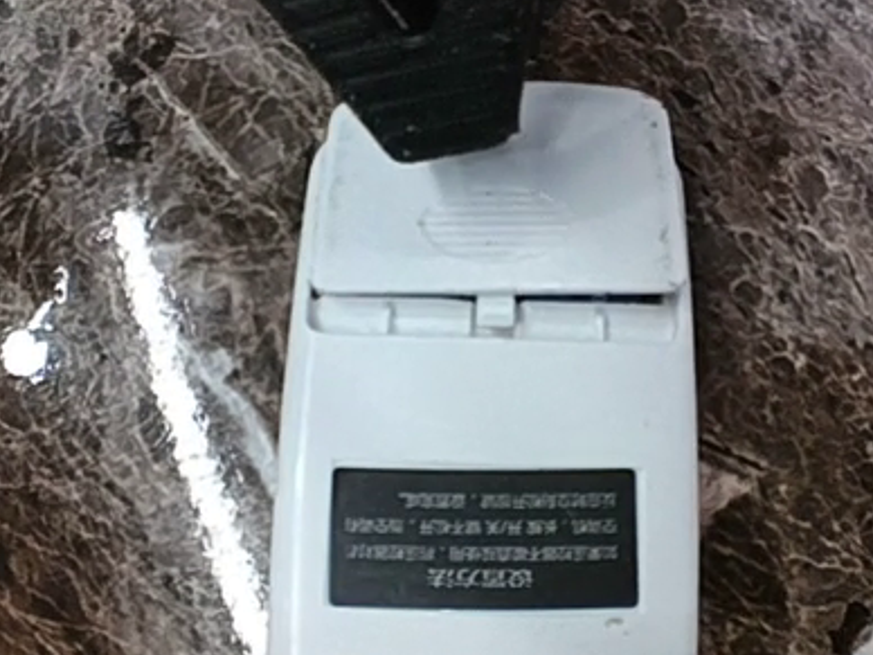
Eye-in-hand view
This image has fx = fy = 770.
Q1. For a two-finger grasp, how wide is the black label seen at (421, 539) in meters?
A1. 0.017m.

Q2. Give me a length estimate for the black label seen at (421, 539).
(A) 0.021m
(B) 0.012m
(C) 0.037m
A2. C

Q3. Depth to the black label seen at (421, 539), please.
(A) 0.189m
(B) 0.089m
A3. B

